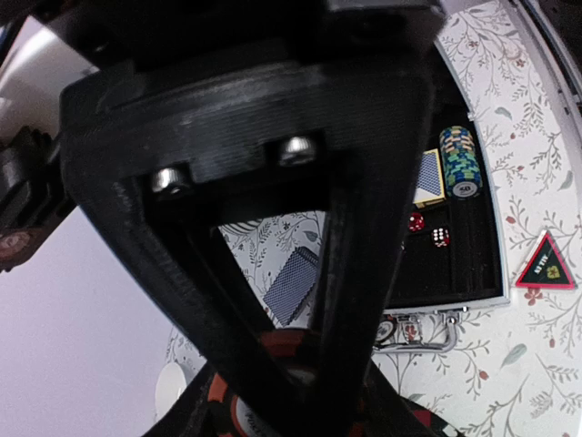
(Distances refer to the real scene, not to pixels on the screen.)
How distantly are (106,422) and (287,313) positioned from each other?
1.604 feet

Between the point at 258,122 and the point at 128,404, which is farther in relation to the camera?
the point at 128,404

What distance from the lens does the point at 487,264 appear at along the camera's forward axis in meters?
0.250

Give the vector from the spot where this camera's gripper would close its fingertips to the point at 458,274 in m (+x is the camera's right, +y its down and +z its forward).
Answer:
(0.165, 0.006, 0.174)

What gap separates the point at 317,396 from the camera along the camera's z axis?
2.44 inches

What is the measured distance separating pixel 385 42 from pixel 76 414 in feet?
2.356

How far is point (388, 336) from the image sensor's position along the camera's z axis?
301 millimetres

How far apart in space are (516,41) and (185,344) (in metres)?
0.775

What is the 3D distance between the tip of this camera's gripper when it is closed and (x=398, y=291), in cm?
25.1

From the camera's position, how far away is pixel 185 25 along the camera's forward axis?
3.4cm

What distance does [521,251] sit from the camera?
238 millimetres

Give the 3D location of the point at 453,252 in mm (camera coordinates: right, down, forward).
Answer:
(163, 37, 275)

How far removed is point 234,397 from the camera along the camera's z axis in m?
0.072

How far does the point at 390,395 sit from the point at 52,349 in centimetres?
63.2

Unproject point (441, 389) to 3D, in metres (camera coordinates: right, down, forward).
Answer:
(0.146, 0.166, 0.239)

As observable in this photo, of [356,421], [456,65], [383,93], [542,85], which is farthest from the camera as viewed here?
[456,65]

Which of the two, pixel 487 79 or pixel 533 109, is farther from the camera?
pixel 487 79

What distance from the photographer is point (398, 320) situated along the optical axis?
0.302 meters

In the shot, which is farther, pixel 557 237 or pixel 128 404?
pixel 128 404

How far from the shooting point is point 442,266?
0.289 m

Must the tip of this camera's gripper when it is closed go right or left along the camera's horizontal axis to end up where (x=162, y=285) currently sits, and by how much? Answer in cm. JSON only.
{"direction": "left", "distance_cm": 2.3}

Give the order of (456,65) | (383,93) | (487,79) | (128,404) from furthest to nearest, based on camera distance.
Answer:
1. (128,404)
2. (456,65)
3. (487,79)
4. (383,93)

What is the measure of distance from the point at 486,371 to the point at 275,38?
305 mm

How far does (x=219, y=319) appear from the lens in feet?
0.180

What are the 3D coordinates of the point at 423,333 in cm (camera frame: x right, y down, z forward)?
(13.6, 12.0, 27.8)

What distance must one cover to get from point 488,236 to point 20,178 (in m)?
0.323

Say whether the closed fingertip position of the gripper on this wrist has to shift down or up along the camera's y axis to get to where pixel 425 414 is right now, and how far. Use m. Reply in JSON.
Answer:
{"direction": "down", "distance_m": 0.140}
